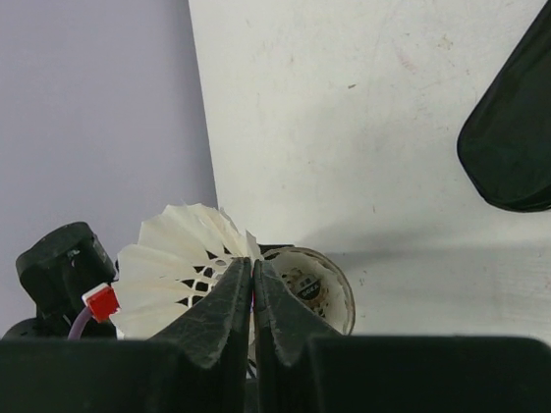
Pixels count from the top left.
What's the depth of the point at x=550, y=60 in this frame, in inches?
Roughly 12.9 in.
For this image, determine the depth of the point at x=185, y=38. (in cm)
Roughly 82.5 cm.
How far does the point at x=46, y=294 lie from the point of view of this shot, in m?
Roughly 0.349 m.
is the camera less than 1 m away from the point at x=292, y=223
Yes.
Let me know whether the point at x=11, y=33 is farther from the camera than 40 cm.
Yes.
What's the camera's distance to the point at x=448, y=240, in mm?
Roughly 425 mm.
